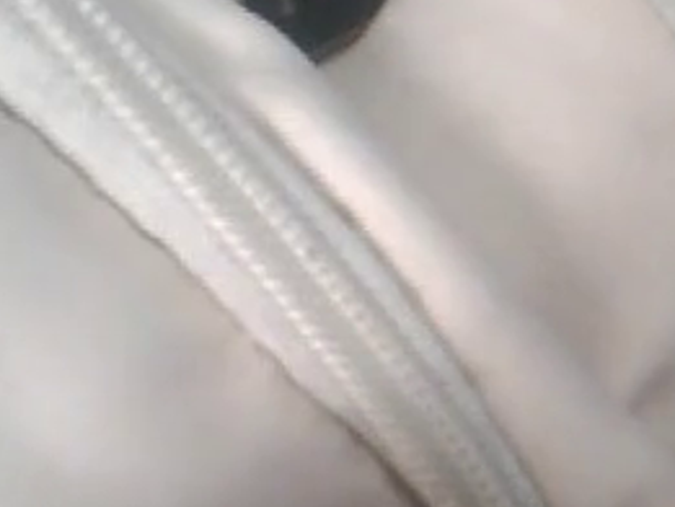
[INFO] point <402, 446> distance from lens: 4.4 in
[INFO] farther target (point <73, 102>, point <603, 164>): point <603, 164>
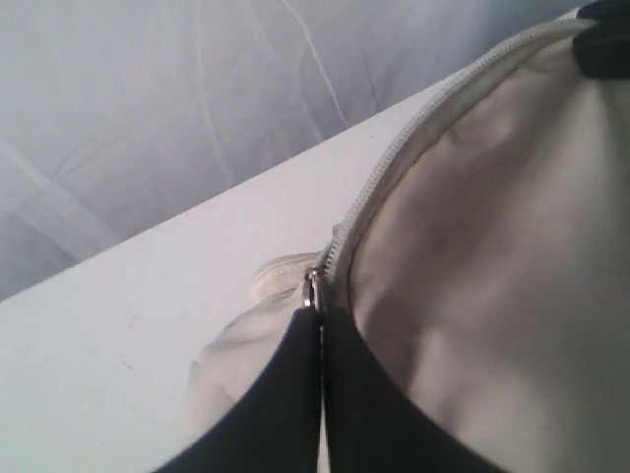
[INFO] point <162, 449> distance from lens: 14.1 in
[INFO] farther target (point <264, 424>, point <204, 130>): point <204, 130>
